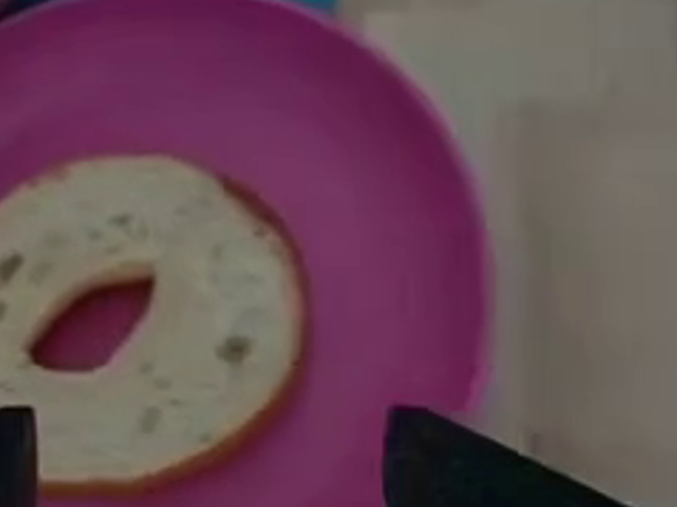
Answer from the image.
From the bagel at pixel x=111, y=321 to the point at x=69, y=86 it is 8 cm.
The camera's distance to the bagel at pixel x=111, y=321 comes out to 25 cm.
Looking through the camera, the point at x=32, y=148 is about 28 cm away.
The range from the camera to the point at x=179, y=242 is 24 cm.
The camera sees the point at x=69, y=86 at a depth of 28 cm.
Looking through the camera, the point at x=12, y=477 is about 8 cm away.
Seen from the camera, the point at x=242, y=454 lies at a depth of 23 cm.
